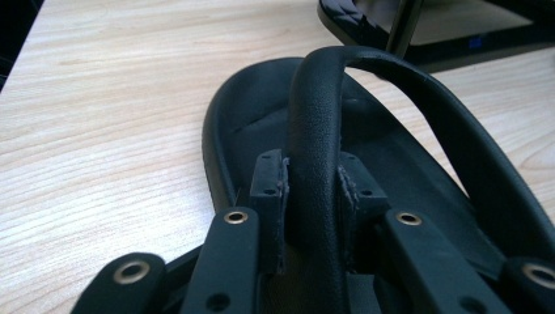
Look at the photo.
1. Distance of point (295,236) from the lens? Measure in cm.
9.0 centimetres
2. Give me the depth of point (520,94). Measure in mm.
228 millimetres
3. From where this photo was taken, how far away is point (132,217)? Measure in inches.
5.9 inches
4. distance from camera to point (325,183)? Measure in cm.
9.1 centimetres
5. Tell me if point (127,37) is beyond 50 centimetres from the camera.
No
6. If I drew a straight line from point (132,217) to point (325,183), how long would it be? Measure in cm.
11.3 centimetres
